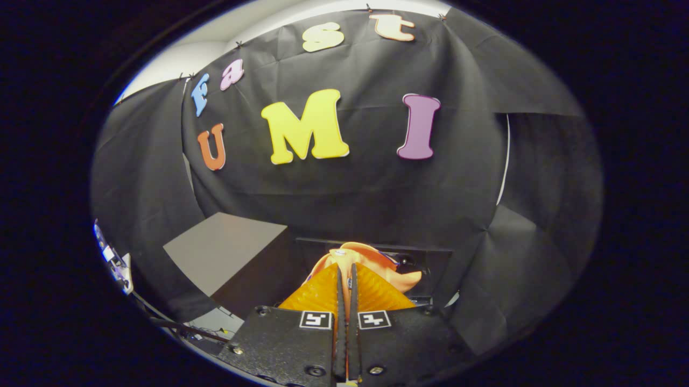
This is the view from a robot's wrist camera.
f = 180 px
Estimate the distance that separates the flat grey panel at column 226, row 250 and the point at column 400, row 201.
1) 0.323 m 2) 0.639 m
2)
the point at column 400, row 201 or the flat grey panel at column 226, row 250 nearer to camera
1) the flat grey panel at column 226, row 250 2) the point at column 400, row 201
1)
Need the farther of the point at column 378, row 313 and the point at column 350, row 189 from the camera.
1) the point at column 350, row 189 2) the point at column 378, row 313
1)
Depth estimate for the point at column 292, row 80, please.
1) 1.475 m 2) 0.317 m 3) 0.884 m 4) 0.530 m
4)
